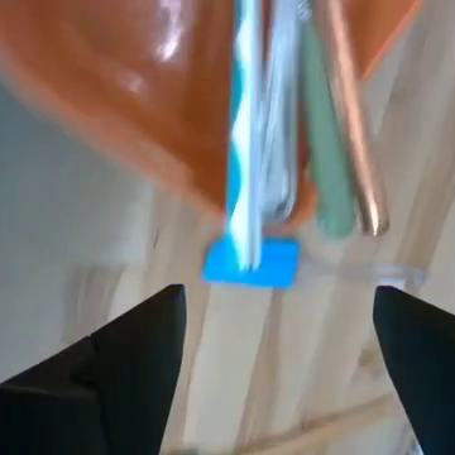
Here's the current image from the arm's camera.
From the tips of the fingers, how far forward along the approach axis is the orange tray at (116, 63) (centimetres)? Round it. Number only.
12
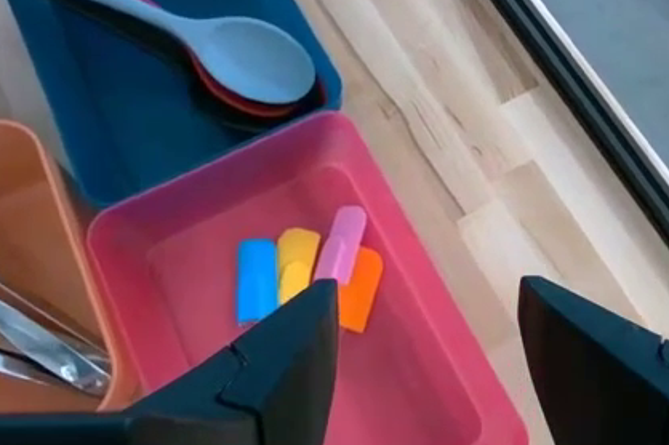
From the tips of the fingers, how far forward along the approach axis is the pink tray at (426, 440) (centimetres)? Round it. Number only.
18
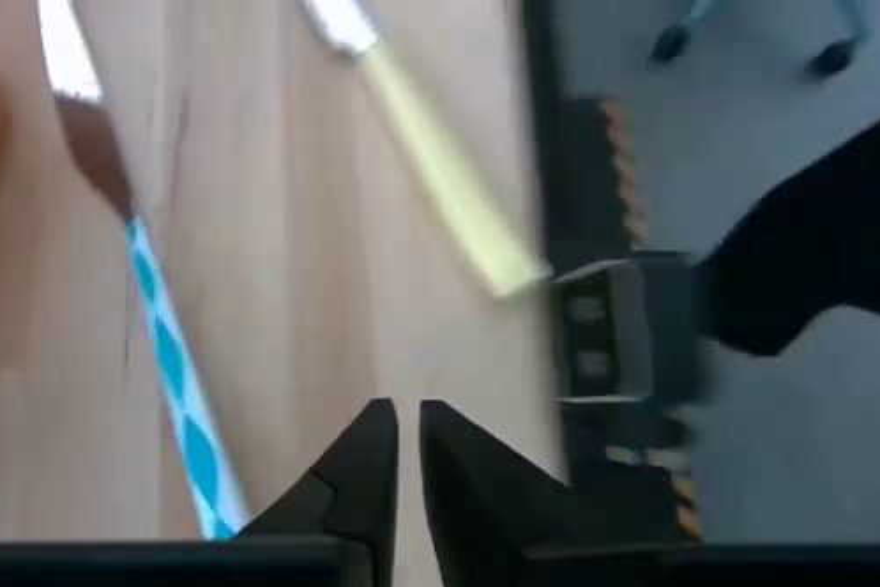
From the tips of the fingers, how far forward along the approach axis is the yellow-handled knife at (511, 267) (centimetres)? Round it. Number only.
8
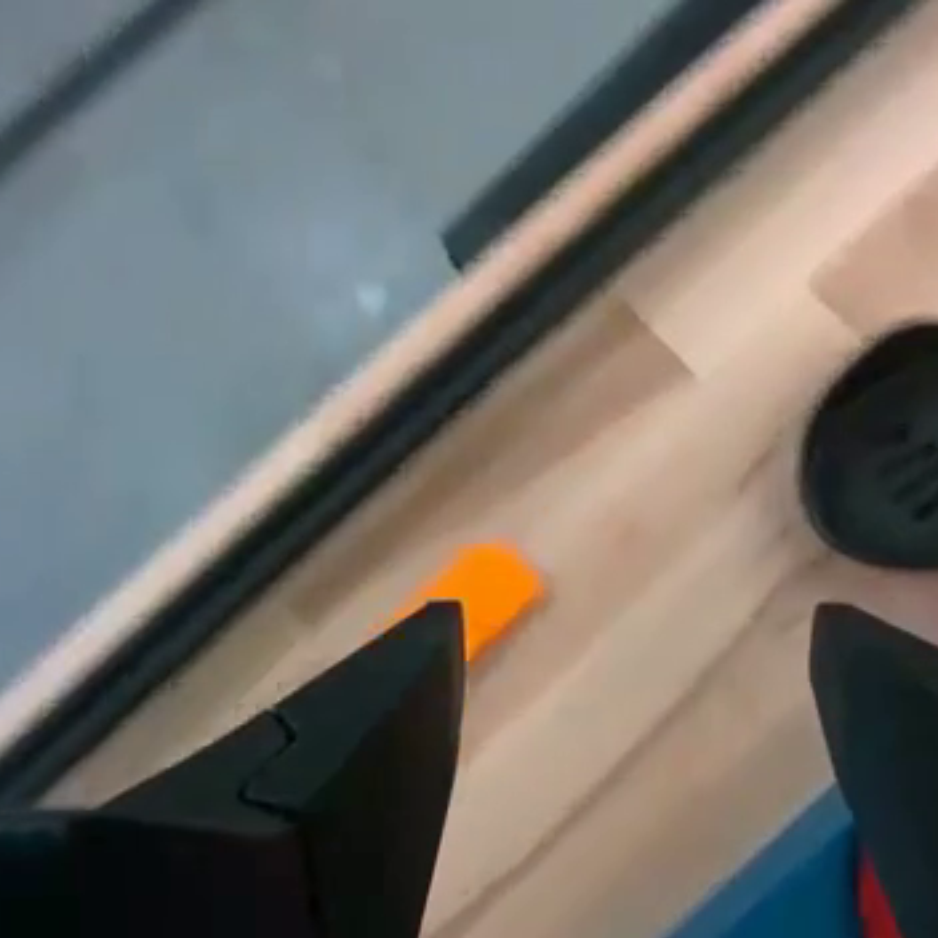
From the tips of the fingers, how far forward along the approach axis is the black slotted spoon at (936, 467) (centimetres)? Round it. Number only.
19
